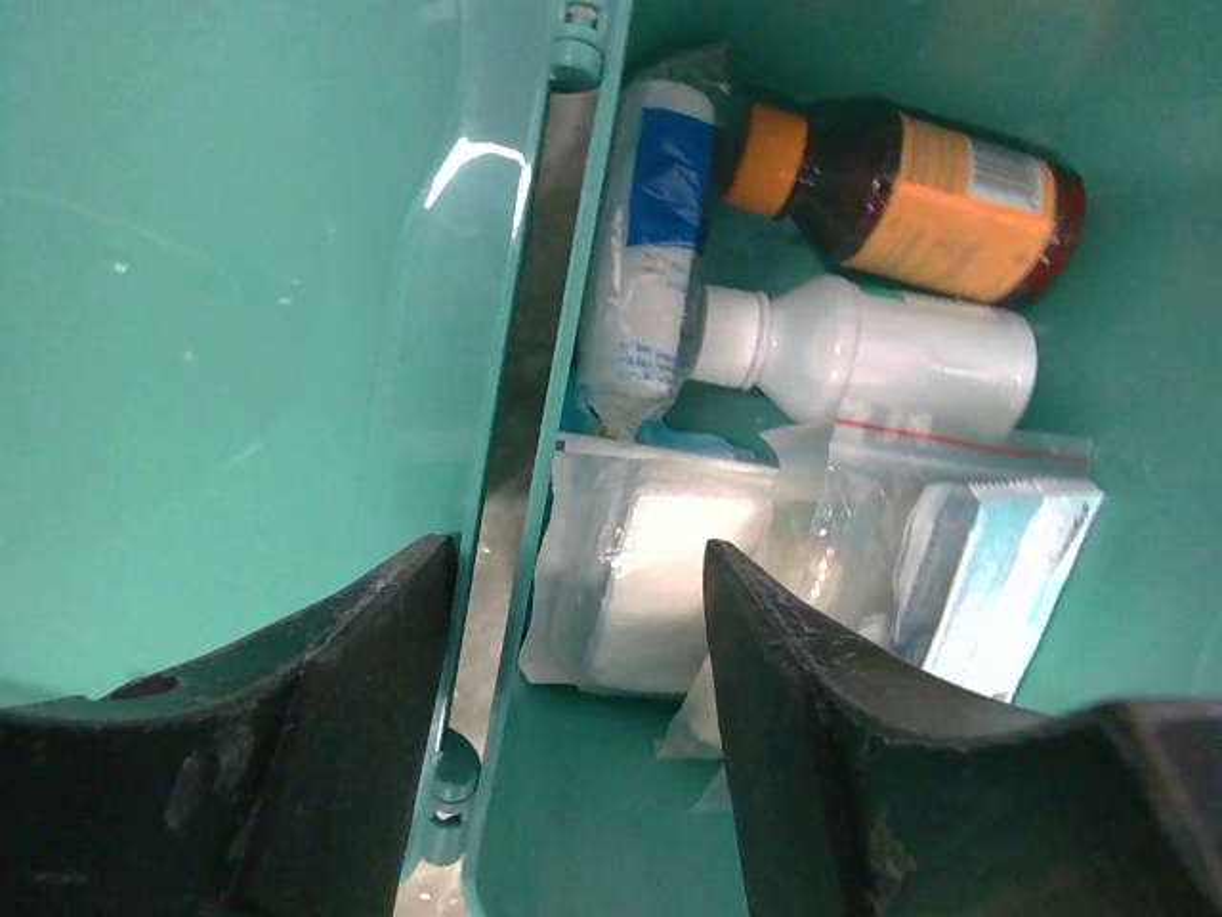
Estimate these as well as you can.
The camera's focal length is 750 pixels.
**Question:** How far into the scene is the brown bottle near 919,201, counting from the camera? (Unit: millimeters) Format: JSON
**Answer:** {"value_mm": 203}

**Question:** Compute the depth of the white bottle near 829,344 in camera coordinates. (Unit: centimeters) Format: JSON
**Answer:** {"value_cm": 21.2}

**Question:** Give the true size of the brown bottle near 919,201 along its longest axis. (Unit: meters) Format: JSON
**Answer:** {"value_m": 0.098}

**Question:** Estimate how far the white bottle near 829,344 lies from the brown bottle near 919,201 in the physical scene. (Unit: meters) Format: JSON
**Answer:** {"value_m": 0.045}

